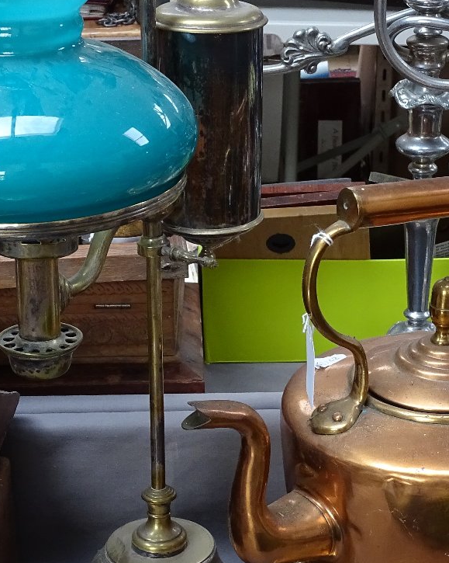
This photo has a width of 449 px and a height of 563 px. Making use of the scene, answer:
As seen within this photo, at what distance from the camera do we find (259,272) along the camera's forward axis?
118cm

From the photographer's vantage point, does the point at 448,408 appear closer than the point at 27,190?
No

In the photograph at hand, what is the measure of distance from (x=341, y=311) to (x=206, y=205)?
0.54 metres

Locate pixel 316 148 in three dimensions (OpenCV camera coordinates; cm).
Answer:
(17, -24, 185)

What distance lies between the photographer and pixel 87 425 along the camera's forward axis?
83 centimetres

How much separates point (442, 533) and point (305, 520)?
0.27 feet

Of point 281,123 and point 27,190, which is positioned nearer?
point 27,190

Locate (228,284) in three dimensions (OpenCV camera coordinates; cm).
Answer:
(0, 0, 119)

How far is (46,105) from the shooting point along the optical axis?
1.57 ft

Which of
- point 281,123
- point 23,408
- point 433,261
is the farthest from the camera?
point 281,123

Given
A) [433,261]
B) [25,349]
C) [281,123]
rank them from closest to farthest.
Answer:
1. [25,349]
2. [433,261]
3. [281,123]

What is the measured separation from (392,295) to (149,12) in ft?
2.01

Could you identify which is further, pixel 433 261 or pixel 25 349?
pixel 433 261

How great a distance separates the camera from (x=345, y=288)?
1.17 m

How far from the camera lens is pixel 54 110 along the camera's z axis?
479 millimetres

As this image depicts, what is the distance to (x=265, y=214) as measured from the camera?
1.15 meters

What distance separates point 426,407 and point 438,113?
383 millimetres

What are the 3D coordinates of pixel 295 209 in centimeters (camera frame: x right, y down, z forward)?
(8, -8, 118)

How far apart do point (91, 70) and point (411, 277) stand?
54 centimetres

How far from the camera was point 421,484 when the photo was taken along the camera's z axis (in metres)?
0.59

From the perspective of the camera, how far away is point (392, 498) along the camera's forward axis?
23.6 inches

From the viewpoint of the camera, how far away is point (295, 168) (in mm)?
1674

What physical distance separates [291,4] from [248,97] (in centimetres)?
83
